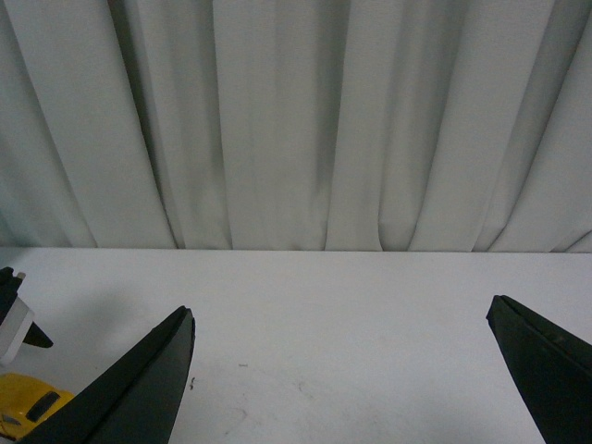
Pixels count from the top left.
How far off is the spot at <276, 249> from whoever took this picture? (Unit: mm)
583
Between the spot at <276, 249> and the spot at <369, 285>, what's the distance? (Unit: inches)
6.2
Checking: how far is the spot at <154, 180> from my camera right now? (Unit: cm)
51.7
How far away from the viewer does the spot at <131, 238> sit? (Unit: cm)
57.3
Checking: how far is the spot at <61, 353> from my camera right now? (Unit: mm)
411
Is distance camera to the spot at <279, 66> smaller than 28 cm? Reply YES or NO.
NO
